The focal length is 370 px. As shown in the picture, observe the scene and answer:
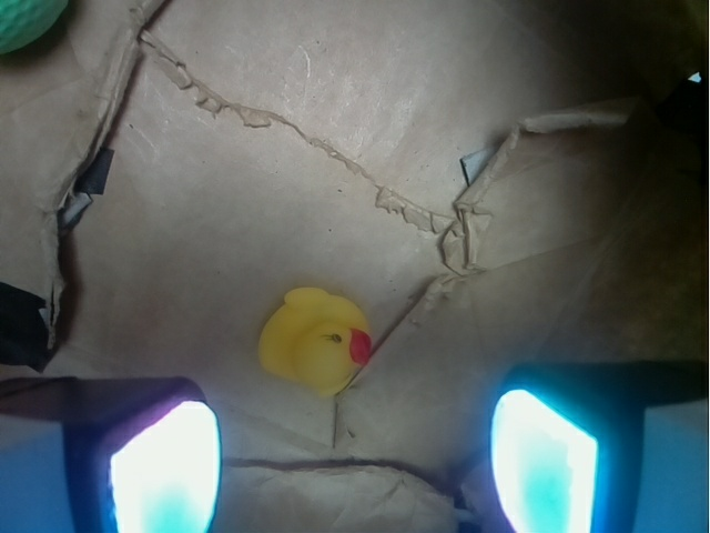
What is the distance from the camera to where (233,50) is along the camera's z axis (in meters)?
0.099

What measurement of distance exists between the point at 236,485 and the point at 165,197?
0.336 ft

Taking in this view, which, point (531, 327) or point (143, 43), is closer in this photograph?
point (143, 43)

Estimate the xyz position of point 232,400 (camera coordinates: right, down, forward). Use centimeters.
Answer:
(-3.6, 4.4, 12.4)

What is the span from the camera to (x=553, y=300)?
123mm

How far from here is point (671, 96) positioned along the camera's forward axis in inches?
4.00

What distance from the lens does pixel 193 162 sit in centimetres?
10.6

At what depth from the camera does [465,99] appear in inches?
4.25

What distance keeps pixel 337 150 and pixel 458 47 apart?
0.154ft

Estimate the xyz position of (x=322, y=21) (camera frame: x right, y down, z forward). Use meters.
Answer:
(-0.004, -0.071, 0.100)

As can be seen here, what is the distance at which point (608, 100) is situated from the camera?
104 mm

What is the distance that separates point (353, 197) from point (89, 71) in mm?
83

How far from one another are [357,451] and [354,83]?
0.404 ft

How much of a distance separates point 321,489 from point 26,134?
0.149 metres

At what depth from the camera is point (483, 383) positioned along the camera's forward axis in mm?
129

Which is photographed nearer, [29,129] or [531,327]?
[29,129]

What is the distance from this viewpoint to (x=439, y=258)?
0.392ft

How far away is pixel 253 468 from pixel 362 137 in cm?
11.8

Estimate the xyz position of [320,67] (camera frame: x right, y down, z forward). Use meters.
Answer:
(-0.005, -0.059, 0.103)

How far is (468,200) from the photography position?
0.111 metres
